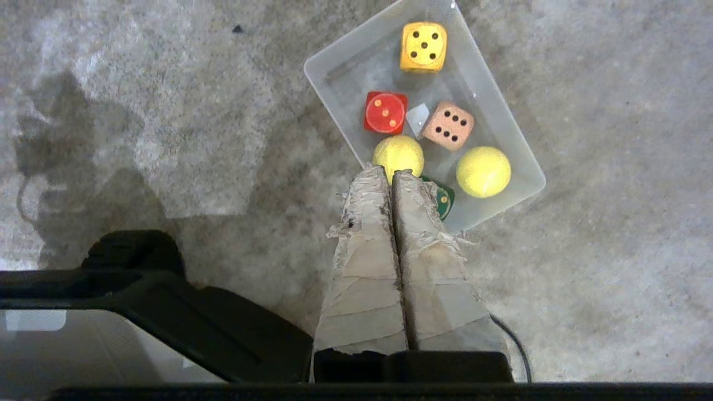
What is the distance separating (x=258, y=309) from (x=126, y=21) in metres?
0.441

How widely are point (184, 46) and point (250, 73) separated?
97mm

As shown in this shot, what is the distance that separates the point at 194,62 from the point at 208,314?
1.106 feet

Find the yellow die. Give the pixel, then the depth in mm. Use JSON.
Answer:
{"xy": [423, 47], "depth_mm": 422}

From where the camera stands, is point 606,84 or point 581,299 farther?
point 581,299

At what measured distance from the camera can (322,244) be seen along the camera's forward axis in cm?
53.3

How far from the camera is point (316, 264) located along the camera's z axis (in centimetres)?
54.0

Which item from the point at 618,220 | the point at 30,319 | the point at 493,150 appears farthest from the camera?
the point at 618,220

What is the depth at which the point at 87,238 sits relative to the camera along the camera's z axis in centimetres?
55.2

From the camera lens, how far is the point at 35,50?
0.494 m

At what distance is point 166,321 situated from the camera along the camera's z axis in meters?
0.309

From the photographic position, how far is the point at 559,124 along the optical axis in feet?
1.574

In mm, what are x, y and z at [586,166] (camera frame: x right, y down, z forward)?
(317, -52, 492)

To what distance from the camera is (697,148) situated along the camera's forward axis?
1.589 feet

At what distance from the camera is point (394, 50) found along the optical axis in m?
0.466

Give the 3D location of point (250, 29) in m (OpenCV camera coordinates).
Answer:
(-0.142, -0.231, 0.473)

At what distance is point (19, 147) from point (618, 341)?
3.135 ft

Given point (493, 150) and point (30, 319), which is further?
point (493, 150)
